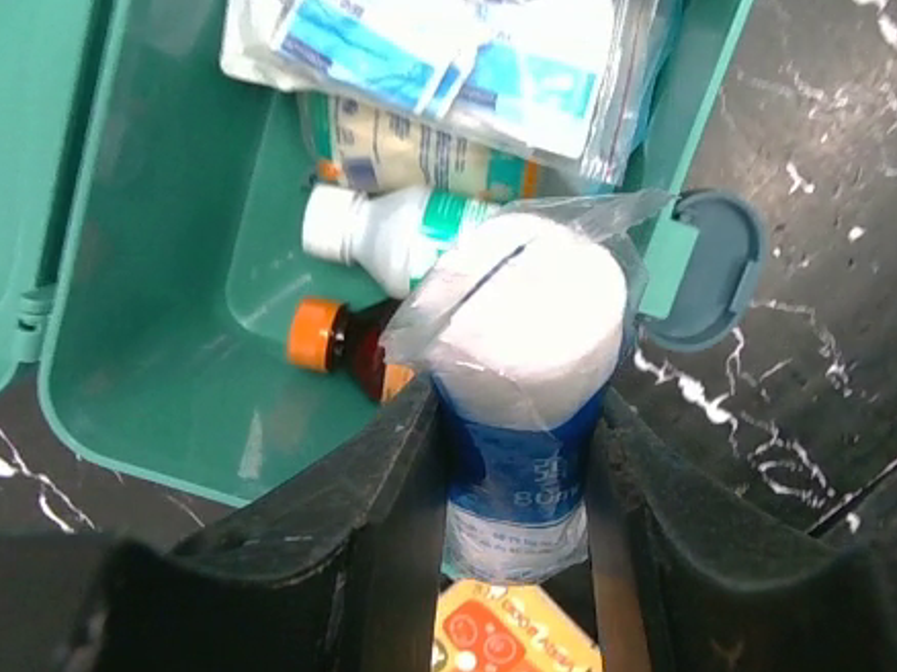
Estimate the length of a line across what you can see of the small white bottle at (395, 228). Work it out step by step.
Physical size ≈ 3.7 cm
Endpoints: (382, 285), (405, 190)
Size in pixels = √((405 − 382)² + (285 − 190)²) = 98 px
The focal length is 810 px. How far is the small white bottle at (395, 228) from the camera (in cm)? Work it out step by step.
Distance from the camera = focal length × physical size / size in pixels = 810 × 3.7 / 98 = 30.6 cm
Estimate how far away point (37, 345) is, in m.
0.22
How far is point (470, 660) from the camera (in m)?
0.38
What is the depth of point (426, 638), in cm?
11.4
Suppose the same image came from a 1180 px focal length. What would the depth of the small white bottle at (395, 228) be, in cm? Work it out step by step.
Distance from the camera = focal length × physical size / size in pixels = 1180 × 3.7 / 98 = 44.6 cm
